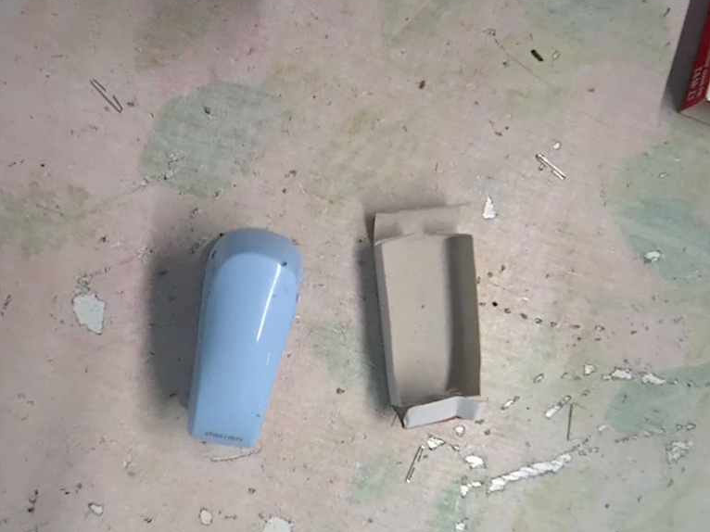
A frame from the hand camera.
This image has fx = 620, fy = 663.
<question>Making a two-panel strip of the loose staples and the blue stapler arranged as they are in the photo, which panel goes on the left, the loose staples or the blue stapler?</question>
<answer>the loose staples</answer>
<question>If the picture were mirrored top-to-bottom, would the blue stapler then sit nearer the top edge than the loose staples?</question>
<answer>yes</answer>
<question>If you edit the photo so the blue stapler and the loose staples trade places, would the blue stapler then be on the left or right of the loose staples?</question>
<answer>left</answer>
